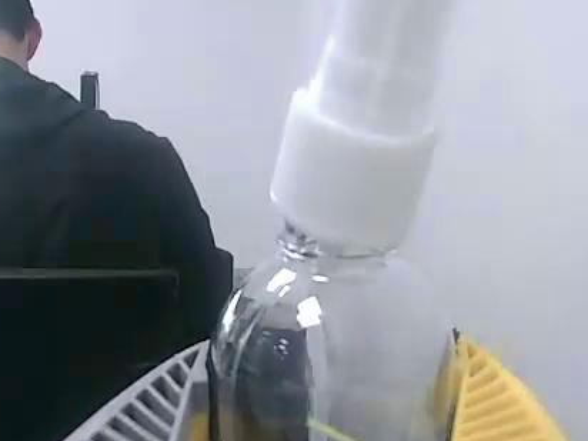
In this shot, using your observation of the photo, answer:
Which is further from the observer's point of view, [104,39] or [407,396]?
[104,39]

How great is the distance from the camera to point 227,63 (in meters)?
1.686

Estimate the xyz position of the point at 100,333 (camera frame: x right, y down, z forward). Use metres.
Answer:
(-0.202, 0.118, 0.681)

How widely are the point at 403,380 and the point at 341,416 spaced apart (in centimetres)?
1.1

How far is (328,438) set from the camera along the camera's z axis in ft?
0.341

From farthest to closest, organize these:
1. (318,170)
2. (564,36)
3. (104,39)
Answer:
(104,39), (564,36), (318,170)

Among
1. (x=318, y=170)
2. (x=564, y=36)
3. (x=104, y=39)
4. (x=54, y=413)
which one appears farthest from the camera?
(x=104, y=39)

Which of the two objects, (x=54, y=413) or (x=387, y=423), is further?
(x=54, y=413)

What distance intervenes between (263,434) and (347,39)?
0.210ft

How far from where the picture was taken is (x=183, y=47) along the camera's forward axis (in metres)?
1.674

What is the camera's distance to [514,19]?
1.294 m

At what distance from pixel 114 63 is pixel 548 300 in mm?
1162

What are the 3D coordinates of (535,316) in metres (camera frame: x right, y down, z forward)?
(0.455, 0.180, 1.214)

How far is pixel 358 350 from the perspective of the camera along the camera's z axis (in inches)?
4.01

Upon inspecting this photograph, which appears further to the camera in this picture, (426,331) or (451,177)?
(451,177)

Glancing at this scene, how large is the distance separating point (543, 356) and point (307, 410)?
47.32 inches

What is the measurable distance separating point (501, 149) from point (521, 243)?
0.198 m

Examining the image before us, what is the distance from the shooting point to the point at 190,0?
1.665 meters

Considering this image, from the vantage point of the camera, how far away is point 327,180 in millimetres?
97

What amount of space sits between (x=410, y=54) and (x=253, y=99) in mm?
1640

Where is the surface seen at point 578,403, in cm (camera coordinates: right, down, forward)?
(49.6, 31.8, 111.6)

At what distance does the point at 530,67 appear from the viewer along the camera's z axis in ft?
4.123

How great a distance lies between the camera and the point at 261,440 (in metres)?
0.108
